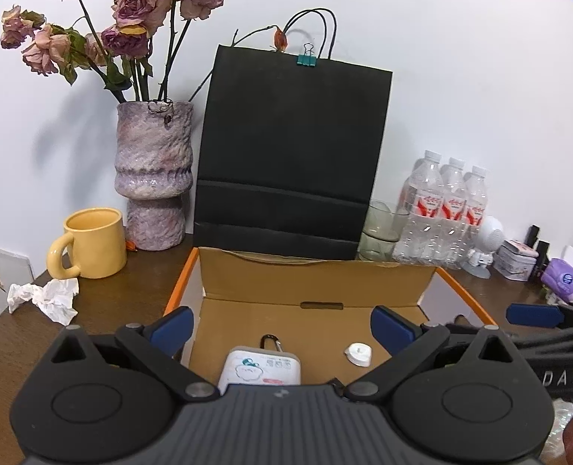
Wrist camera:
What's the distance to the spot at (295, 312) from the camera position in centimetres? About 33.6 cm.
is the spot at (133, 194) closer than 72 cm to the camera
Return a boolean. true
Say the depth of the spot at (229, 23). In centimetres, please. Its depth is about 38.1 cm.
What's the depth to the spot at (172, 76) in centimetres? 41.3 cm or so.
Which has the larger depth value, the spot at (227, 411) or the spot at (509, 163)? That's the spot at (509, 163).
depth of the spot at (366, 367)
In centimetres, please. Its depth is about 26.2 cm.
